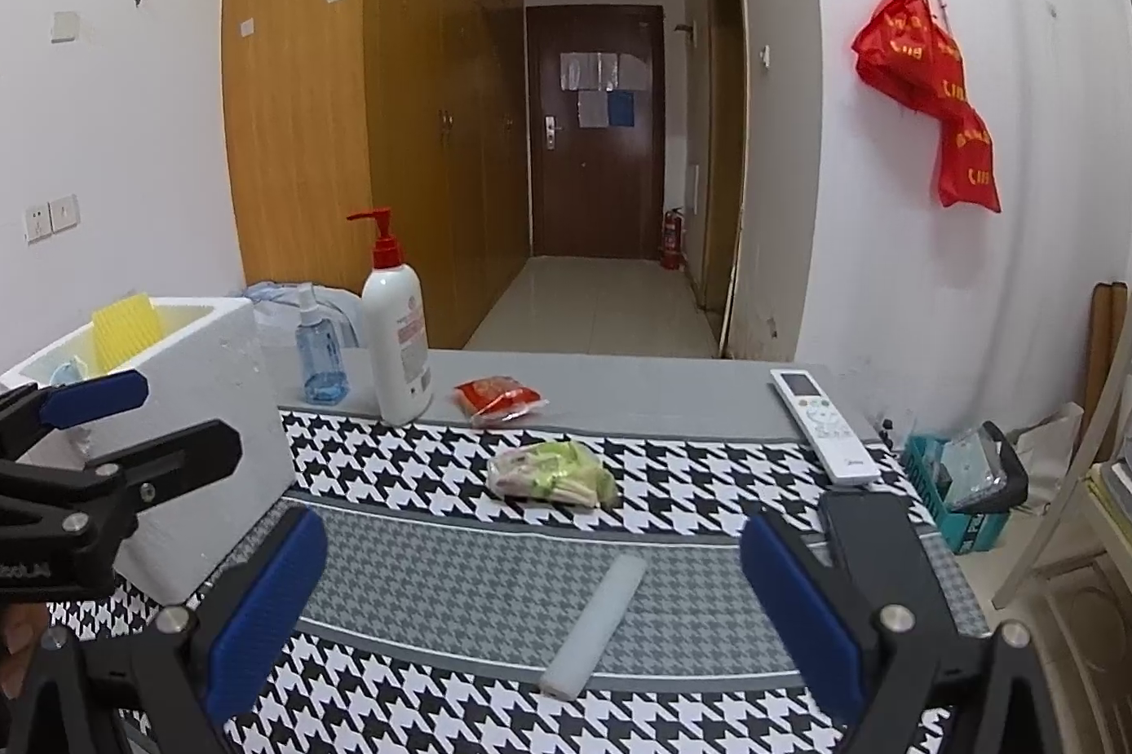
| closest to lens, the white foam strip at (598, 629) or the green soft packet at (553, 474) | The white foam strip. |
| the green soft packet at (553, 474) breadth | 2 in. |
| more remote of the red soft packet at (500, 403) and the white foam box at (206, 401) | The red soft packet. |
| closer to viewer the blue spray bottle at (320, 360) vs the white remote at (826, 425) | The white remote. |
| 3D distance between the white foam strip at (598, 629) and the yellow ridged sponge at (122, 328) | 17 in. |
| the green soft packet at (553, 474) measured length | 4 in. |
